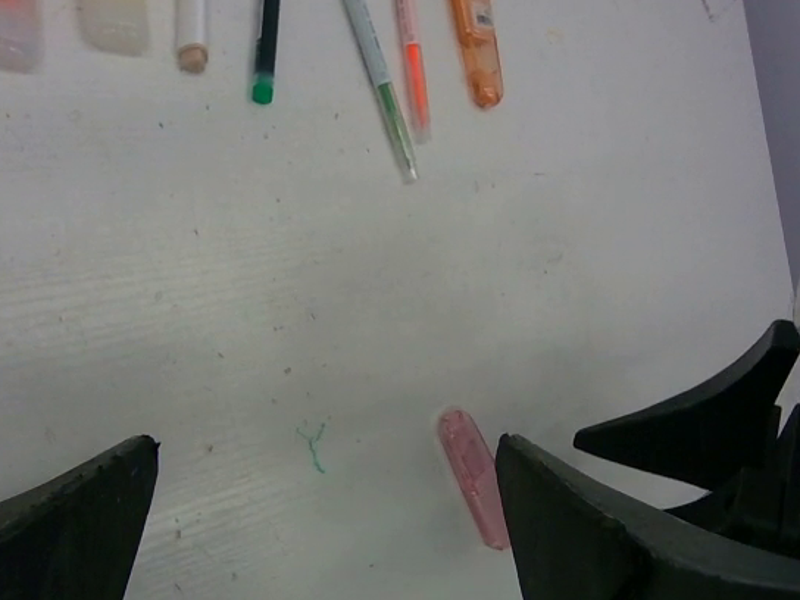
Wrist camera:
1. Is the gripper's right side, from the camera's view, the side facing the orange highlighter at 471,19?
Yes
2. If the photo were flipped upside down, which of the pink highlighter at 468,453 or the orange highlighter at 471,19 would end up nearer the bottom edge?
The orange highlighter
